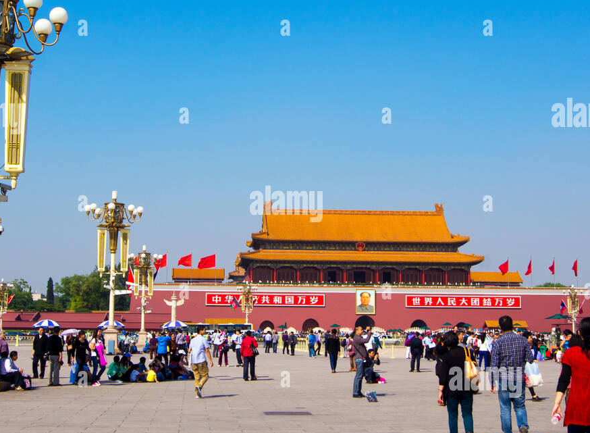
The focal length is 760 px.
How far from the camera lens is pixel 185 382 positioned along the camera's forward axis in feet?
61.9

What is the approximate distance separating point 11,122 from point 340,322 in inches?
1848

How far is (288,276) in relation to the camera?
205 feet

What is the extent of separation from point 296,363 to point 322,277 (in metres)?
33.4

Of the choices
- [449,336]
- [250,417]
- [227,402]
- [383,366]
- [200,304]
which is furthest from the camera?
[200,304]

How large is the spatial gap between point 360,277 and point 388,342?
40.4 feet

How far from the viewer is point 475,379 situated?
944 cm

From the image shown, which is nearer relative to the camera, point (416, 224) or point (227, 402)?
point (227, 402)

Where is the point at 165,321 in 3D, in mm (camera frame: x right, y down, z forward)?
(-10028, 8136, 58704)

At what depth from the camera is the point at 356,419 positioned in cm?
1152

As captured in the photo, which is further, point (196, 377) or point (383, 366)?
point (383, 366)

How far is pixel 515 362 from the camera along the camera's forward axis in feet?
29.2

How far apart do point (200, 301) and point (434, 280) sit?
1947 centimetres

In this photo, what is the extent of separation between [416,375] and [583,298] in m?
44.2

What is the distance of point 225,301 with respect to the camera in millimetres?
59233

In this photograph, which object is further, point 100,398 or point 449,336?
point 100,398

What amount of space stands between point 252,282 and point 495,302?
19684 mm

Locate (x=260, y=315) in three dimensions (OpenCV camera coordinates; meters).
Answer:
(-2.73, 7.75, 59.86)

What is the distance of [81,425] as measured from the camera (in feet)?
34.0

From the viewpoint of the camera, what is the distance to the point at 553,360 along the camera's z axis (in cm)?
3330

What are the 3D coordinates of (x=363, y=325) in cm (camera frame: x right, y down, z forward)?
(537, 853, 5981)

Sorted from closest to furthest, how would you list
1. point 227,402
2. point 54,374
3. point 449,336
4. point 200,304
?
point 449,336 < point 227,402 < point 54,374 < point 200,304

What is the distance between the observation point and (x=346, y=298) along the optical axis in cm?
6084
